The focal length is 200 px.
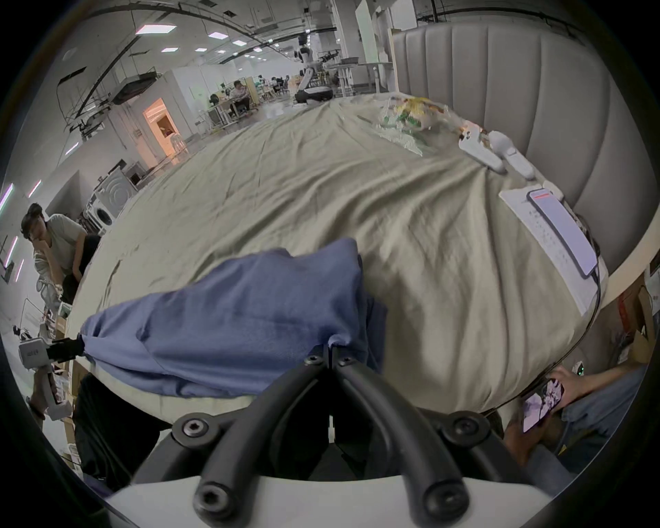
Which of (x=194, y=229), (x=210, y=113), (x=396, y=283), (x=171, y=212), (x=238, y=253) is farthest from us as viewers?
(x=210, y=113)

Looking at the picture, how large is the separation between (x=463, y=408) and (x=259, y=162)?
1.760ft

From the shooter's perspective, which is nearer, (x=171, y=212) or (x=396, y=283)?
(x=396, y=283)

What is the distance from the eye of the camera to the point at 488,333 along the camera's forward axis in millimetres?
126

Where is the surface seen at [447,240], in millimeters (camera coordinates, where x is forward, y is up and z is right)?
(186, 26, 127)

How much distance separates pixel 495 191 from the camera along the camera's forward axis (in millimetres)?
212

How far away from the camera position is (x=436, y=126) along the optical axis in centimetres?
34.1

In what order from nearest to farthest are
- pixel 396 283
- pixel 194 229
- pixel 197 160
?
pixel 396 283 < pixel 194 229 < pixel 197 160

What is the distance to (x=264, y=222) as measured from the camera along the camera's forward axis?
0.26m

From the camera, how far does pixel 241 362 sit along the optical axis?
5.04 inches

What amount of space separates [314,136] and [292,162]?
0.14m

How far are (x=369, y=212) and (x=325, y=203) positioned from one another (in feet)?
0.21

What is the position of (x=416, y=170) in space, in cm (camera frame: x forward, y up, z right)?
(26.4, 14.7, 13.6)

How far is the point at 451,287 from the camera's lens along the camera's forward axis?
15.7cm

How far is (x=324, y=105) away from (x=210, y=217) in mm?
756

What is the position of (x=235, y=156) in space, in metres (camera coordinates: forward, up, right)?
(0.477, 0.317, -0.279)

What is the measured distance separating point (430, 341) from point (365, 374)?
0.09 metres

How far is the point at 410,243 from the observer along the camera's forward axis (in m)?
0.19

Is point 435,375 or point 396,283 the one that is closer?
point 435,375

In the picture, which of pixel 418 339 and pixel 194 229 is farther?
pixel 194 229

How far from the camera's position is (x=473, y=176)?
0.24 meters

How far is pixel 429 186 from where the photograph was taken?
23.9 cm
